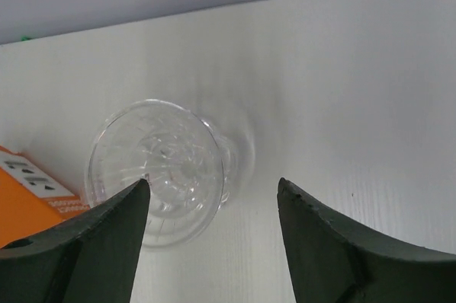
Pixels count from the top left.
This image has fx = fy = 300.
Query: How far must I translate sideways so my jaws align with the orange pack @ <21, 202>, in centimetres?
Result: Left 17.3cm
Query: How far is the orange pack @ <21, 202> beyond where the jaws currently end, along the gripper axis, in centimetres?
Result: 5.0cm
